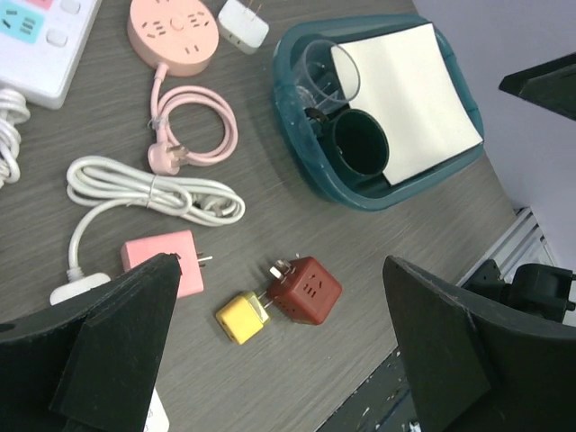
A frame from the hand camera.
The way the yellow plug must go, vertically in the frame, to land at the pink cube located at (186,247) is up.
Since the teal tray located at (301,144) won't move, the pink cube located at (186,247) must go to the right in the image to meet it.
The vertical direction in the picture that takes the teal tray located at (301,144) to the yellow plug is down.
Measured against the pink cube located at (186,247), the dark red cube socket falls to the right in the image.
